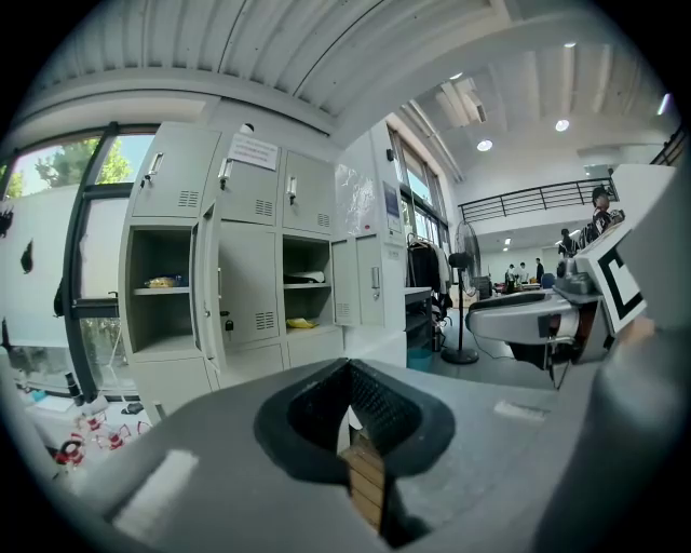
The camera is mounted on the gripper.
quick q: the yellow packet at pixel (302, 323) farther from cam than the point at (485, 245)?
No.
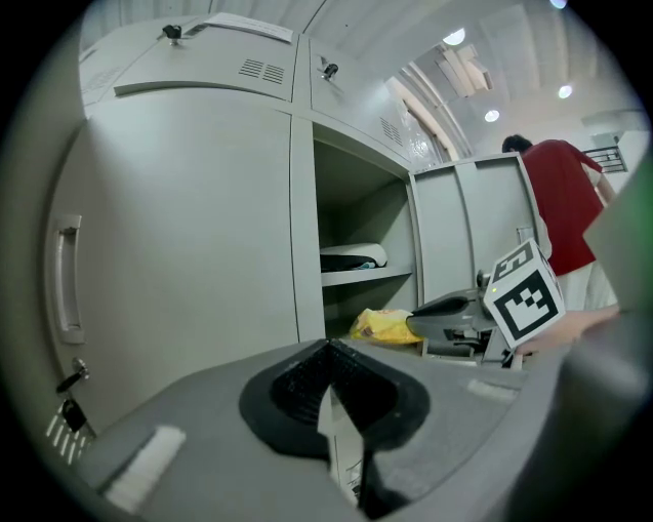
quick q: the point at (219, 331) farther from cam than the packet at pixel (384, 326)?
No.
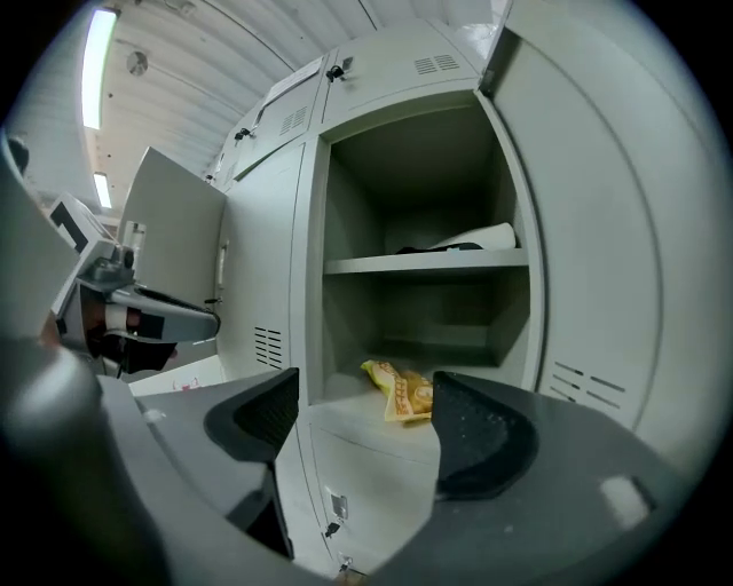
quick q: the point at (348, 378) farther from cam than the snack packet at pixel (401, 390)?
Yes.
